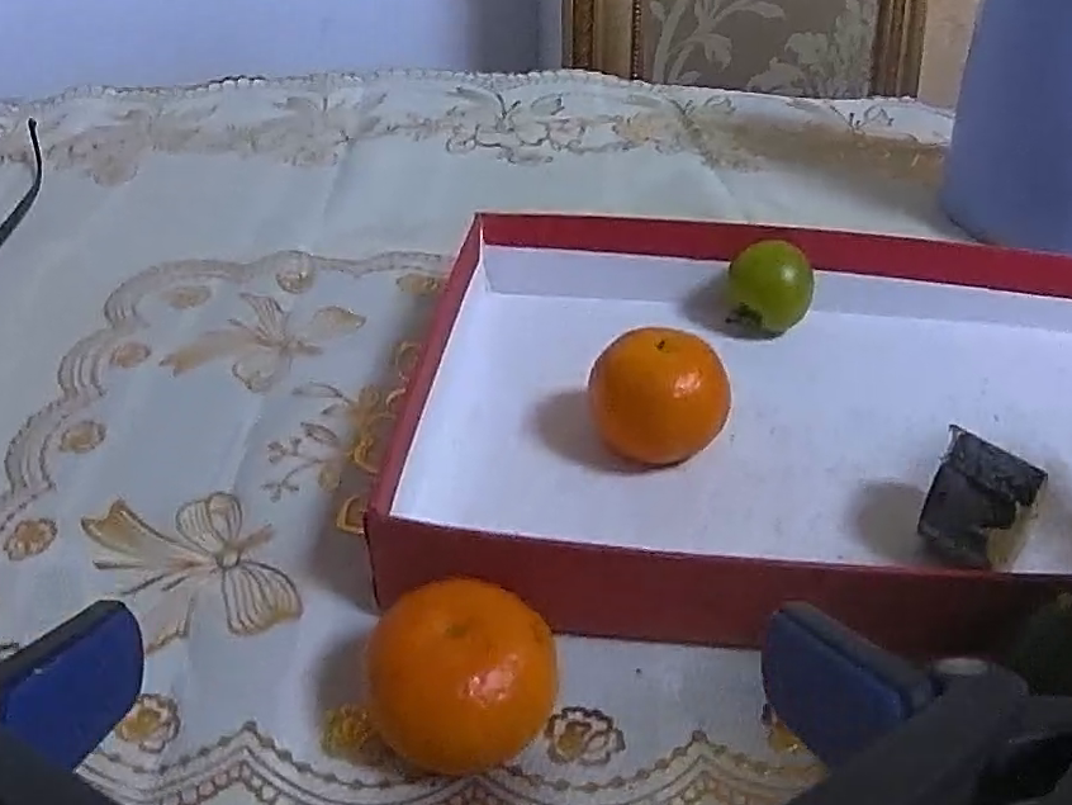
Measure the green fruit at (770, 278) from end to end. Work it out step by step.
Actual size ≈ 3.7 cm
Endpoints: (770, 238), (770, 336)
Size in the image = 336 − 238 = 98 px
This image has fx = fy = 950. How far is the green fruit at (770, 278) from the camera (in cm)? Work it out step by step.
Distance from the camera = focal length × actual size ÷ size in the image = 950 × 3.7 ÷ 98 = 35.9 cm
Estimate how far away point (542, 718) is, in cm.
19.6
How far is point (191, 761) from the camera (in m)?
0.200
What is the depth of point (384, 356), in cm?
34.7
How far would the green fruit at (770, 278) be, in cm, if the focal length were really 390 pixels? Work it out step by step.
Distance from the camera = focal length × actual size ÷ size in the image = 390 × 3.7 ÷ 98 = 14.7 cm
